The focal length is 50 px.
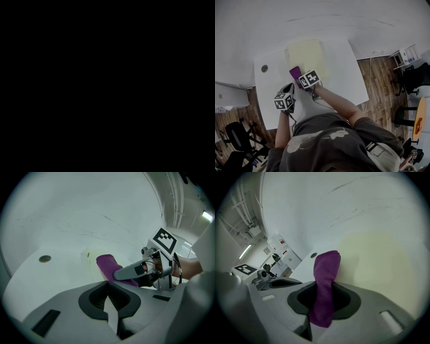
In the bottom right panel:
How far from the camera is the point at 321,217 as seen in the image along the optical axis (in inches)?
10.69

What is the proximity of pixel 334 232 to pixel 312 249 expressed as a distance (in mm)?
306

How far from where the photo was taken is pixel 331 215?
236 millimetres

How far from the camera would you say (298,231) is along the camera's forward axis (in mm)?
483

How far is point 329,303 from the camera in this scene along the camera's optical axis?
83 millimetres

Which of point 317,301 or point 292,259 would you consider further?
point 292,259

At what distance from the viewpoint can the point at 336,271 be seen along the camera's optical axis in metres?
0.107

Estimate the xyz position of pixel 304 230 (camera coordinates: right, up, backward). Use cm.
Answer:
(-16.7, 24.3, -42.6)

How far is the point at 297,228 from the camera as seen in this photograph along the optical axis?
0.444m

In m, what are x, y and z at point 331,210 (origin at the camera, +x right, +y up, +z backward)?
(0.044, 0.252, -0.215)

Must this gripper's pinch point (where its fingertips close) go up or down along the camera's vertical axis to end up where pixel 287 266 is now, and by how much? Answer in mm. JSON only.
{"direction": "down", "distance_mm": 441}

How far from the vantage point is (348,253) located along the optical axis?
0.221 m

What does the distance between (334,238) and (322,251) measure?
5.35 inches

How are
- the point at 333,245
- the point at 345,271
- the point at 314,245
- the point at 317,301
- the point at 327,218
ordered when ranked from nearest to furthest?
1. the point at 317,301
2. the point at 345,271
3. the point at 327,218
4. the point at 333,245
5. the point at 314,245

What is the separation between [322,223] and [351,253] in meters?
0.256

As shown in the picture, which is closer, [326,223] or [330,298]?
[330,298]

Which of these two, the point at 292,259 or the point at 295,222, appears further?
the point at 292,259

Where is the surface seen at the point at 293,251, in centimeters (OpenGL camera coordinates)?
(-65.1, 12.0, -104.3)

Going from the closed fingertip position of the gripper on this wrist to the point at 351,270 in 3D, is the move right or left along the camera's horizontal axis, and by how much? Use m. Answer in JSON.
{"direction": "right", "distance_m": 0.109}

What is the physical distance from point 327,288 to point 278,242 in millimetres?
1244

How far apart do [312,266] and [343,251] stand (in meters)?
0.214

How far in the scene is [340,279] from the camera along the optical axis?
16.4cm

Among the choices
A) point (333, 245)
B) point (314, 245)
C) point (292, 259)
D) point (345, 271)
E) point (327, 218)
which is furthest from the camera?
point (292, 259)

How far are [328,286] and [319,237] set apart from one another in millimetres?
381

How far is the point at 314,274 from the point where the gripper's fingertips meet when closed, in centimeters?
1.8

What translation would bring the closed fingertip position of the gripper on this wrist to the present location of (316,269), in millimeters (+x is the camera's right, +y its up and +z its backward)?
(-7, 24, -7)

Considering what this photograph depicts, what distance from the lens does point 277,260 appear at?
79.10 inches
